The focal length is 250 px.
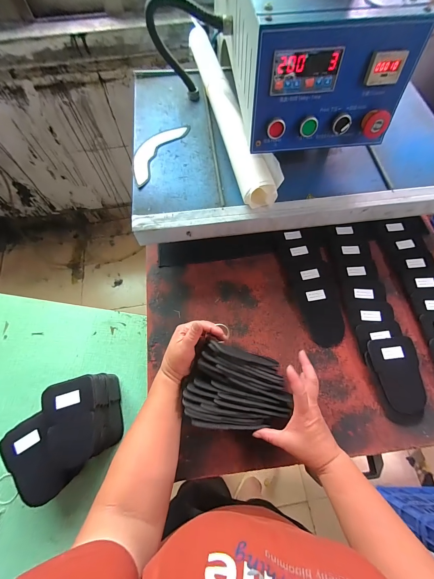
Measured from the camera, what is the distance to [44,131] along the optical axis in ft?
3.50

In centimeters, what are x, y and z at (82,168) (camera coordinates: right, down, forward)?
(-68.1, -61.4, 126.4)

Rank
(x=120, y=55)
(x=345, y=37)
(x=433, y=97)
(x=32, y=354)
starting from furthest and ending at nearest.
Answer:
(x=433, y=97)
(x=120, y=55)
(x=32, y=354)
(x=345, y=37)

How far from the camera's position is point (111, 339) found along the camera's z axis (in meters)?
0.60

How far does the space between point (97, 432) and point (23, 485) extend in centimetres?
14.4

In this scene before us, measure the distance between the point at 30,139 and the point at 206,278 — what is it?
1.13m

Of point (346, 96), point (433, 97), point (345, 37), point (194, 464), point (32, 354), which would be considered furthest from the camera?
point (433, 97)

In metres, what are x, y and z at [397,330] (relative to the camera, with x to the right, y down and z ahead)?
(0.367, 0.083, 0.507)

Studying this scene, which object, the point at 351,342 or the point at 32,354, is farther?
the point at 32,354

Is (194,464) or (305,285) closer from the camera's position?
(194,464)

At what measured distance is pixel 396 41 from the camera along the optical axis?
1.102ft

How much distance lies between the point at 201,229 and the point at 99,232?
1360mm

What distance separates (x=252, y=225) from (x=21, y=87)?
1073 mm

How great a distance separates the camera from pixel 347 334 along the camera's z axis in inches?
20.45

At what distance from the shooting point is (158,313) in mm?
540

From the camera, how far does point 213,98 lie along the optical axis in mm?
552

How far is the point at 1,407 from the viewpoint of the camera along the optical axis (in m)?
0.55

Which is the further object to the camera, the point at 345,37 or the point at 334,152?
the point at 334,152

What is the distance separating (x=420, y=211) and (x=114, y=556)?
73.9 centimetres

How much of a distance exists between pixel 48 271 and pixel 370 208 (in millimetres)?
1665

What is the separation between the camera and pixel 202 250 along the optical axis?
623 millimetres

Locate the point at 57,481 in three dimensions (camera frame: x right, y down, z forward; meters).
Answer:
(-0.271, 0.325, 0.425)

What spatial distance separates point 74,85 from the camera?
936 mm
